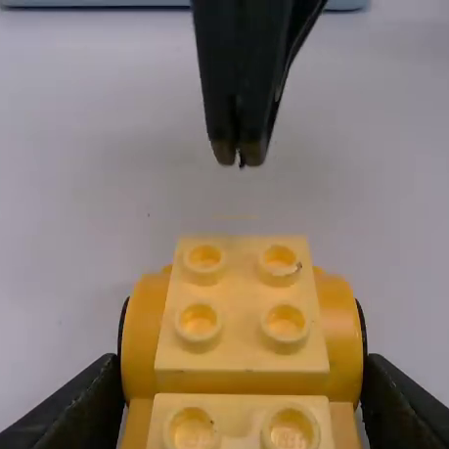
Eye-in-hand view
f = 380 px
The pale yellow block seen at x=199, y=430, left or right of the fingertips, and how much?
Left by 0.3 in
Say the depth of the pale yellow block seen at x=199, y=430.
2.5 in
